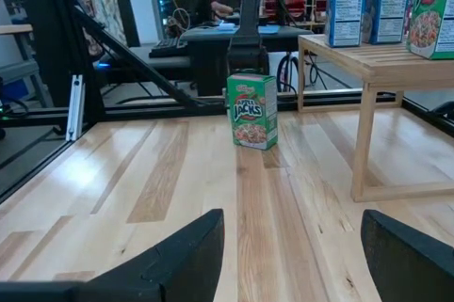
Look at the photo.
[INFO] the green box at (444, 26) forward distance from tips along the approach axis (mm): 246
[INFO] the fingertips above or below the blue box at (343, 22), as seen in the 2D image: below
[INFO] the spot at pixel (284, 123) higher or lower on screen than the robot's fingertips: higher
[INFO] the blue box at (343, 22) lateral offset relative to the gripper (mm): right 97
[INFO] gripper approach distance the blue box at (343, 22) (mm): 382
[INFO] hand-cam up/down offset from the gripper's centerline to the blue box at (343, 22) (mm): up 104
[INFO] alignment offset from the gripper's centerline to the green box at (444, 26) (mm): right 171; up 87
